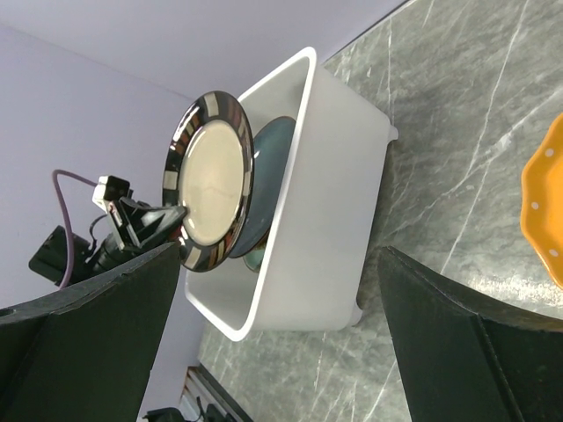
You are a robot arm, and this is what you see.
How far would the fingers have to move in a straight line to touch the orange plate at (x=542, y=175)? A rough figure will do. Approx. 27 centimetres.
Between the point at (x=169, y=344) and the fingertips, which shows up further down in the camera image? The point at (x=169, y=344).
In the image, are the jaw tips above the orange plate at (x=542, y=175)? No.
